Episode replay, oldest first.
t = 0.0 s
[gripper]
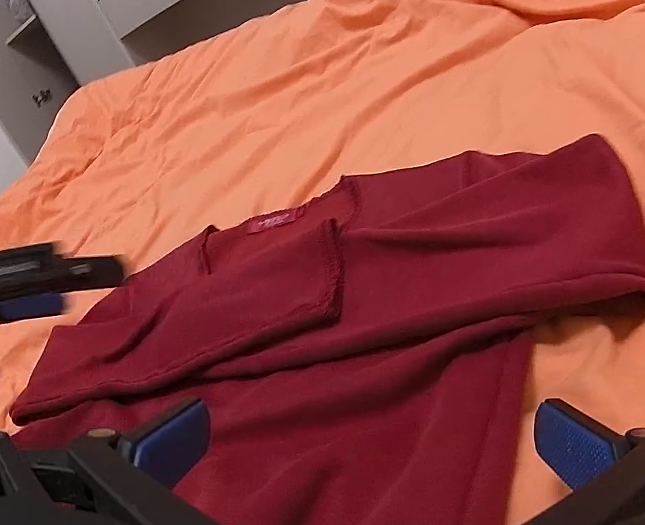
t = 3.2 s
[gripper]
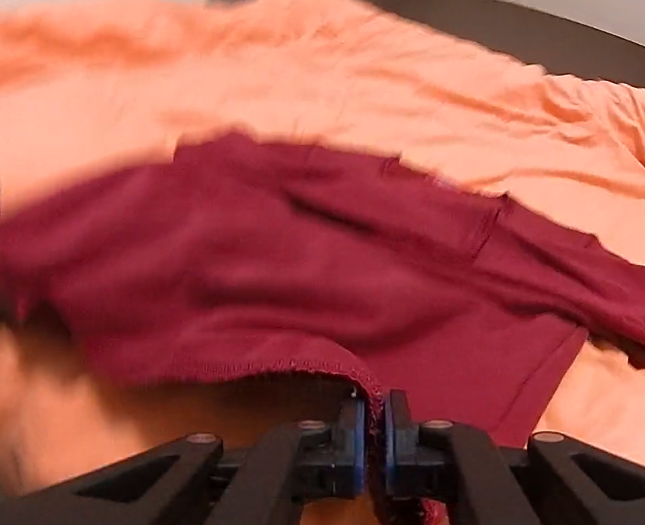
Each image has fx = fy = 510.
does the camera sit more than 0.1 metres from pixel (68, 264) Yes.
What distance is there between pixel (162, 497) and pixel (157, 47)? 1.042 metres.
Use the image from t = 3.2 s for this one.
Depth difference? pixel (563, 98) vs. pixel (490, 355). 0.627 metres.
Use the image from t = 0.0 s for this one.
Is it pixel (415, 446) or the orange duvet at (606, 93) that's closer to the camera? Pixel (415, 446).
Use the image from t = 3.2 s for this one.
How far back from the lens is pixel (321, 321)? 0.268 metres.
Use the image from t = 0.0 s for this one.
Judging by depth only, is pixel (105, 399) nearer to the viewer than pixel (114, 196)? Yes.
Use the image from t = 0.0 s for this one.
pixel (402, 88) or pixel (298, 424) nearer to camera Pixel (298, 424).
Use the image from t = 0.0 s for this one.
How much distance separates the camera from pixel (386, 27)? 0.747 metres.
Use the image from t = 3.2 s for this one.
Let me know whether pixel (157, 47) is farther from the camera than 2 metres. No.
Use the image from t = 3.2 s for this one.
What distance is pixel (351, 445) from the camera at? 0.098 metres.
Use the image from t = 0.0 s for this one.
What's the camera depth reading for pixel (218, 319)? 0.385 metres.
